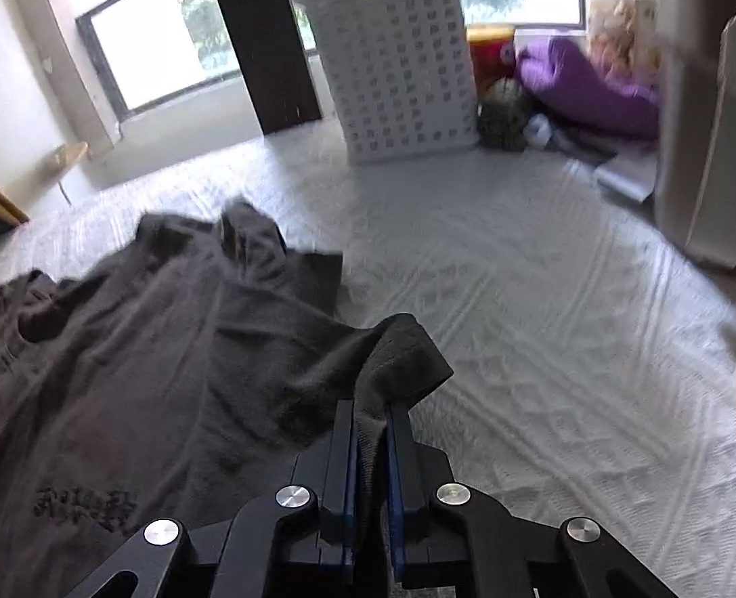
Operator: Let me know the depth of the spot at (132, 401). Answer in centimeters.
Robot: approx. 17.0 cm
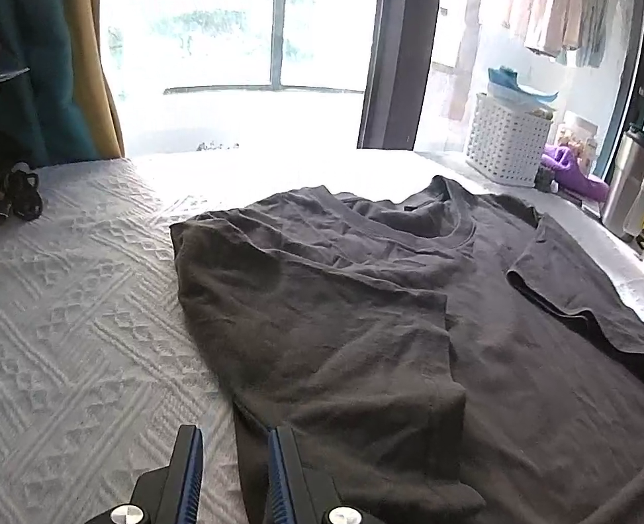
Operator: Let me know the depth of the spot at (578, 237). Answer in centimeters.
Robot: approx. 47.0 cm
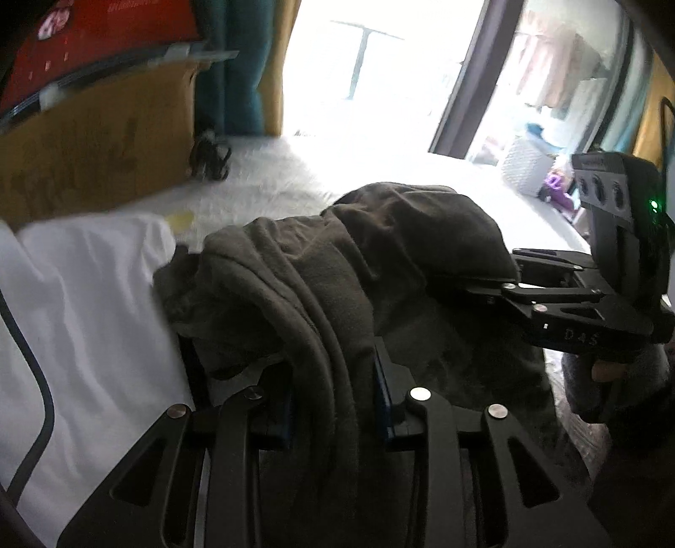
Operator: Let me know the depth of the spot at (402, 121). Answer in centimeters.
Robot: approx. 173.0 cm
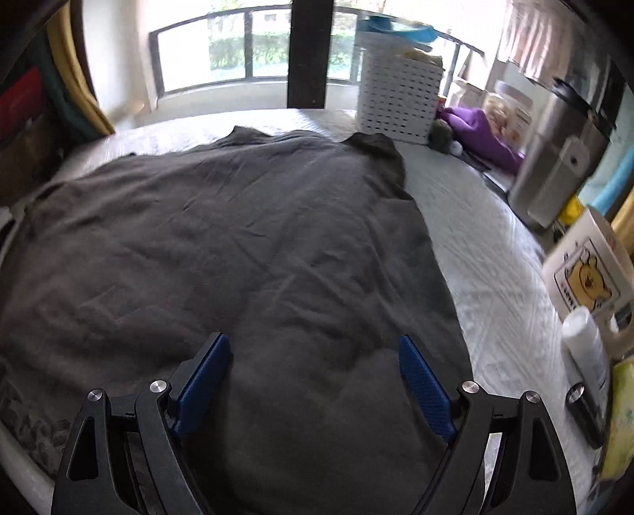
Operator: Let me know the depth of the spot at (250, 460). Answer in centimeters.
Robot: approx. 7.3 cm
